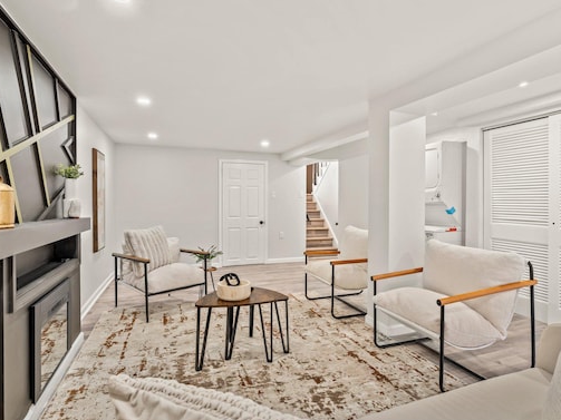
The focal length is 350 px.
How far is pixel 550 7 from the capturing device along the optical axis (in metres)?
1.75

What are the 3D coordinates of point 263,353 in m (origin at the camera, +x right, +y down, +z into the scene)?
(-0.13, 1.18, 2.83)

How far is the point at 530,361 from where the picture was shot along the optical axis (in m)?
2.54

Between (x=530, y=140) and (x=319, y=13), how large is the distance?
2.90 meters

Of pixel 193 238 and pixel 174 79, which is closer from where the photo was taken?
pixel 174 79

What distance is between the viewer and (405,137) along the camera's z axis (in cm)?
321

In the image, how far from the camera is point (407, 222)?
323 cm

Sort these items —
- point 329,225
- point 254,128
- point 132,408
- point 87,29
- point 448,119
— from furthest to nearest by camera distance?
point 329,225, point 254,128, point 448,119, point 87,29, point 132,408

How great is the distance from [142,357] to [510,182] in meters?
4.03

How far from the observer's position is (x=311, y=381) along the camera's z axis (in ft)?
7.76

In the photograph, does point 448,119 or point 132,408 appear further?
point 448,119

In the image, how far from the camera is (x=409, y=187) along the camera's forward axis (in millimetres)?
3235

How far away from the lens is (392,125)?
3155 millimetres

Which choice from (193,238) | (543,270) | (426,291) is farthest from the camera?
(193,238)

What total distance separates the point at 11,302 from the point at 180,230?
4819 millimetres

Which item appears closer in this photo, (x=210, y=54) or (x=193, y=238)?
(x=210, y=54)

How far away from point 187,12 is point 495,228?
382 centimetres

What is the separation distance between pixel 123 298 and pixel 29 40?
10.3 feet

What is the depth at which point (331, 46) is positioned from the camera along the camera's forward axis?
229 centimetres

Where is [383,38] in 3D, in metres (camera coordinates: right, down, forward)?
(0.65, -1.08, 2.16)

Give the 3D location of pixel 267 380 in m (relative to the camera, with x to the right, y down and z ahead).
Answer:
(-0.09, 1.18, 2.40)

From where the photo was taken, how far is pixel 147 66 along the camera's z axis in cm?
270

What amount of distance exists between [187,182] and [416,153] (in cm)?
449
